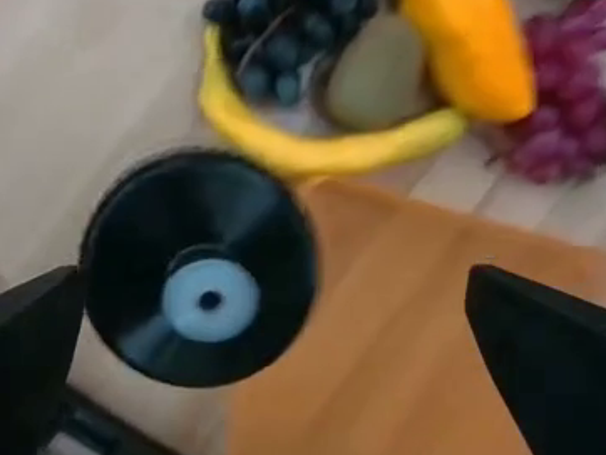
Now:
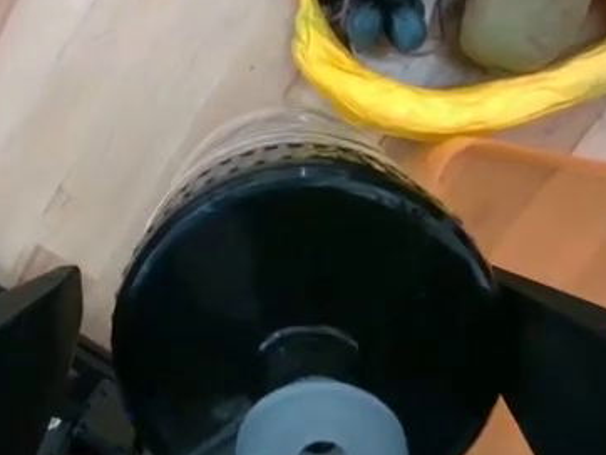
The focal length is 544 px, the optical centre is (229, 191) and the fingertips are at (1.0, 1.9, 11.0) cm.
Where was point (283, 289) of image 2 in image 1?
[191, 223]
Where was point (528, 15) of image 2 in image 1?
[372, 91]
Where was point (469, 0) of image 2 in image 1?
[334, 74]
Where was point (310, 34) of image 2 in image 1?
[213, 86]
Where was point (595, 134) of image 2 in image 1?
[423, 183]
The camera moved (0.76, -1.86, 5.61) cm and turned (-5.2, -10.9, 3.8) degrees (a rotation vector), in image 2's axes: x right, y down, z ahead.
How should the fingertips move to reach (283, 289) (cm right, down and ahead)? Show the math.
Match in image 1: (191, 223)
Lens distortion: small
With the camera's turn undone = (191, 223) rotated by (5.2, 10.9, -3.8) degrees = (295, 173)
Disparity in y = 173 - 289 = -116 px
Pixels from centre = 173 - 191 = -18 px
Depth = (focal length * move down - pixels from centre * move ahead) / disparity = (544 * (-1.86) - (-18) * 5.61) / (-116) = (-1011.84 - (-100.98)) / (-116) = -910.86 / (-116) = 7.9 cm
Right of the camera = (x - centre x) * depth / focal length = (283 - 229) * 7.9 / 544 = 0.8 cm
Down from the camera = (y - centre y) * depth / focal length = (289 - 191) * 7.9 / 544 = 1.4 cm
From the fingertips = (right, down, depth) - fingertips = (0.8, 1.4, 7.9) - (1.0, 1.9, 11.0) = (-0.2, -0.5, -3.1) cm
Would the fingertips close on that exact spot? maybe
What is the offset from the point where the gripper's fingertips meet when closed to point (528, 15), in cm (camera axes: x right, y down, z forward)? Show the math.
Match in image 1: (372, 91)
Lens distortion: small
With the camera's turn undone = (372, 91) rotated by (5.2, 10.9, -3.8) degrees = (485, 16)
Disparity in x = 485 - 528 = -43 px
Pixels from centre = 485 - 229 = 256 px
Depth = (focal length * move right - pixels from centre * move ahead) / disparity = (544 * 0.76 - 256 * 5.61) / (-43) = (413.44 - 1436.16) / (-43) = -1022.72 / (-43) = 23.8 cm
Right of the camera = (x - centre x) * depth / focal length = (528 - 229) * 23.8 / 544 = 13.1 cm
Down from the camera = (y - centre y) * depth / focal length = (15 - 191) * 23.8 / 544 = -7.7 cm
From the fingertips = (right, down, depth) - fingertips = (13.1, -7.7, 23.8) - (1.0, 1.9, 11.0) = (12.1, -9.6, 12.8) cm
Would the fingertips close on that exact spot? no
